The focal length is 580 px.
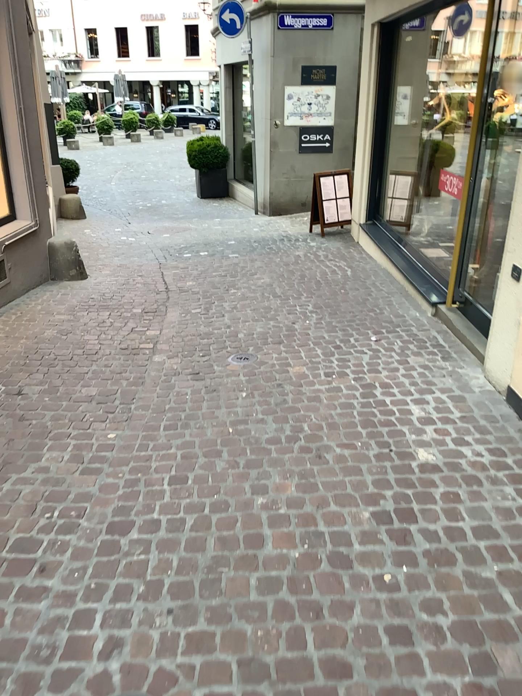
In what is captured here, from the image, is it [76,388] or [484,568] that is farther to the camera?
[76,388]

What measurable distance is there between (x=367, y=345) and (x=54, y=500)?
2.42 metres

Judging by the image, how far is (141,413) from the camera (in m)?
3.22

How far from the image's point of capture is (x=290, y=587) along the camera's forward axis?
6.41ft

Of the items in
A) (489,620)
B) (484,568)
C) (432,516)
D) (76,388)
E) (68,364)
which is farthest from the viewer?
(68,364)

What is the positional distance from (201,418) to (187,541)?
1013 millimetres

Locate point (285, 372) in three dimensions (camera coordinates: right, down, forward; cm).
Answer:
(16, 21, 371)

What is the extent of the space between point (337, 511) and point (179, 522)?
63 centimetres

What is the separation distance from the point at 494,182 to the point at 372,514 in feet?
8.83

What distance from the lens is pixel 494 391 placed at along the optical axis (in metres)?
3.35

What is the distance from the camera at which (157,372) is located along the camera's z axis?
12.3ft

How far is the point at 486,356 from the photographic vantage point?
354 centimetres

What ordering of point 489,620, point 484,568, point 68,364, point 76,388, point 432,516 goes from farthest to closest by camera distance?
point 68,364
point 76,388
point 432,516
point 484,568
point 489,620

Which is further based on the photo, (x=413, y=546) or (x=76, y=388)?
(x=76, y=388)

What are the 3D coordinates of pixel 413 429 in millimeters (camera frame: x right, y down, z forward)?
(783, 455, 2955)

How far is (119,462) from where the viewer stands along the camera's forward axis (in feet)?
8.97

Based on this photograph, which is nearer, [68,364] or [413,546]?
[413,546]

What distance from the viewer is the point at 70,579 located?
2.02 m

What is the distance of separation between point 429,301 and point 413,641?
11.4 ft

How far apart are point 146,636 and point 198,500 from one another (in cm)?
71

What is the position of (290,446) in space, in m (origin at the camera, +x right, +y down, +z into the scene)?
(0.15, 0.52, 2.85)

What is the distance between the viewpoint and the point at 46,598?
1.94m

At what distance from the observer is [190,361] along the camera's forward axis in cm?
393
